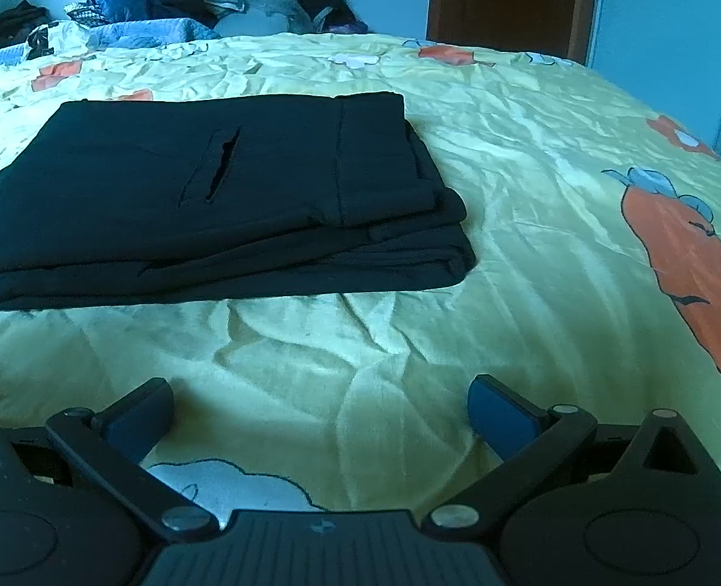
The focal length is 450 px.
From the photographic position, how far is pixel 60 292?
0.16 metres

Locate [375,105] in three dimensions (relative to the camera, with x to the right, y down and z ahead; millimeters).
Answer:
(11, -119, 276)

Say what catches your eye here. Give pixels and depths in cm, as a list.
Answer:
- crinkled yellow bedspread [512,185]: 26.5 cm

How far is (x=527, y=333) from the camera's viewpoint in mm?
174

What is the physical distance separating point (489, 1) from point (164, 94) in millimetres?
2284

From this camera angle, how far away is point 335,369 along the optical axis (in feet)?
0.51

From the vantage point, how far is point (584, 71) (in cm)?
58.6

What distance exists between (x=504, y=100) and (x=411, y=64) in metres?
0.15

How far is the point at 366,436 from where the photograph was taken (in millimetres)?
137

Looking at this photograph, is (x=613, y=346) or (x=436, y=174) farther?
(x=436, y=174)

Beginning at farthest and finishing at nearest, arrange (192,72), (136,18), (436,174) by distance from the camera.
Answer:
(136,18) > (192,72) > (436,174)

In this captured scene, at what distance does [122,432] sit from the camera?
90 millimetres

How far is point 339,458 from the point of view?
130mm

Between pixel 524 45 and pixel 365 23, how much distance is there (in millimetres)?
884

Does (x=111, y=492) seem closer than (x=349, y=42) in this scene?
Yes

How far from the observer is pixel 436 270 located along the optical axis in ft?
0.65

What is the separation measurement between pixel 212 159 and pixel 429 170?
11.5 centimetres

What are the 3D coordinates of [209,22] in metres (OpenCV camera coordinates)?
(-0.612, -1.132, 1.609)
